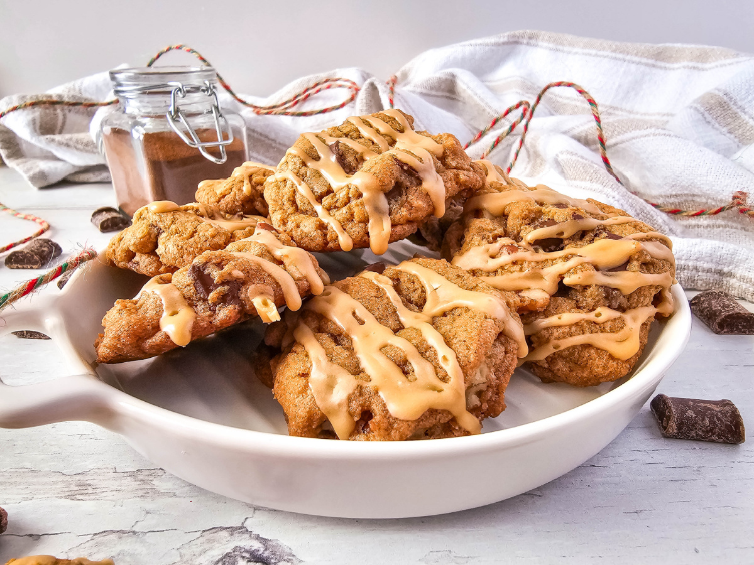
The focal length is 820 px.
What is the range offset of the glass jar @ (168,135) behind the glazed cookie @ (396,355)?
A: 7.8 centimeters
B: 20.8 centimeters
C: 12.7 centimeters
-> C: 12.7 centimeters
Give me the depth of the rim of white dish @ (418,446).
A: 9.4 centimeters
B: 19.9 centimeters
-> B: 19.9 centimeters
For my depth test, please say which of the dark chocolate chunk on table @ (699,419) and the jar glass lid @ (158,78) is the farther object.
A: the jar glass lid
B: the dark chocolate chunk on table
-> A: the jar glass lid
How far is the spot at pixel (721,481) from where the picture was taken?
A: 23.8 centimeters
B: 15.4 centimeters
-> A: 23.8 centimeters
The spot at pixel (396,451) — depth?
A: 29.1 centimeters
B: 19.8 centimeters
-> B: 19.8 centimeters
